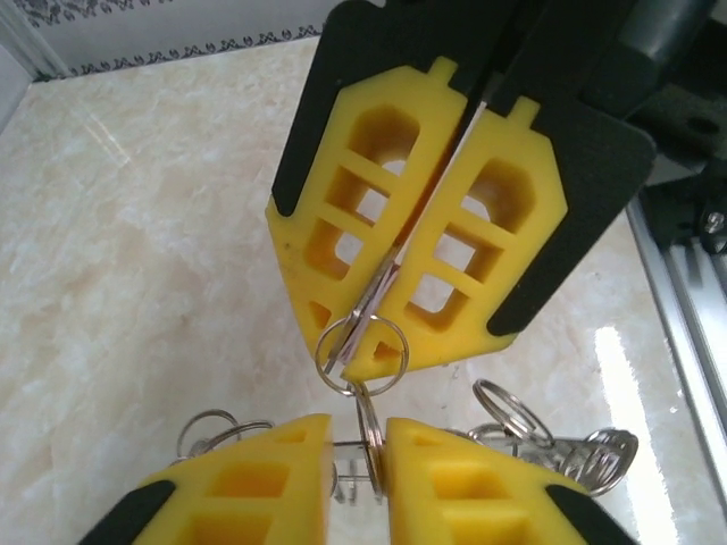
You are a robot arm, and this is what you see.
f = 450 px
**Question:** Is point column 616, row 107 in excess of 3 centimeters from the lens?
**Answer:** yes

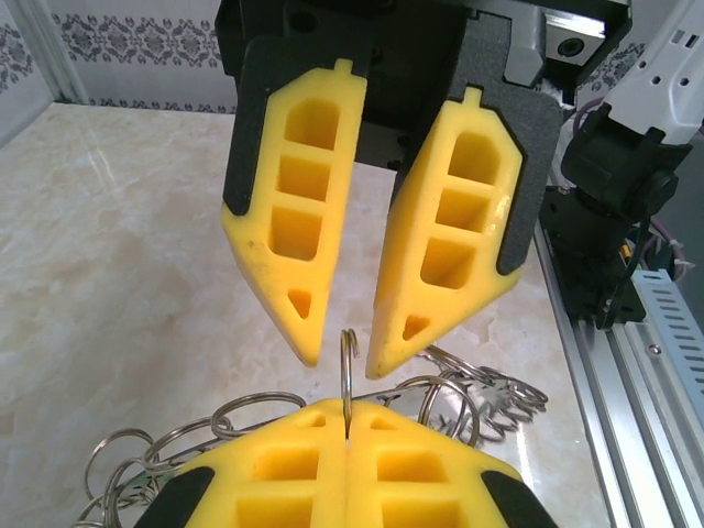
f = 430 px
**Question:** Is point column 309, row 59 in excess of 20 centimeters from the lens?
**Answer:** no

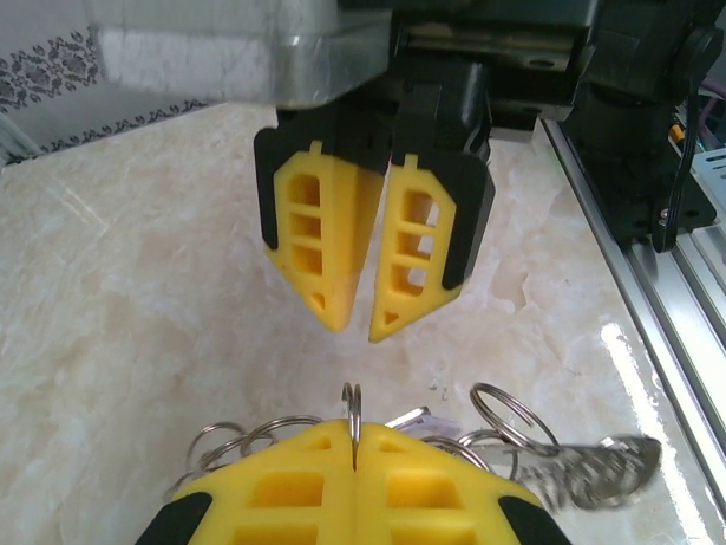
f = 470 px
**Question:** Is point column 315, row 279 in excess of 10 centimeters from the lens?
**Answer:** yes

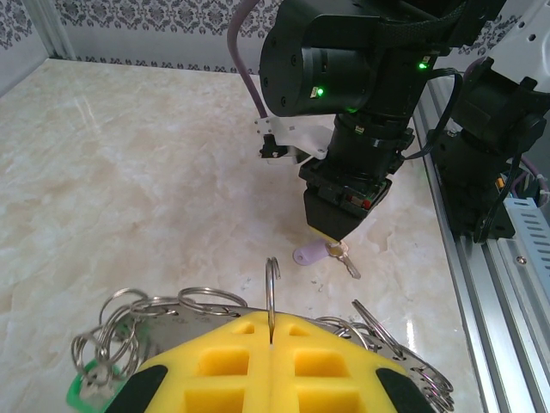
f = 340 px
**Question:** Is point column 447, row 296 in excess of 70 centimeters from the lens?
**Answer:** no

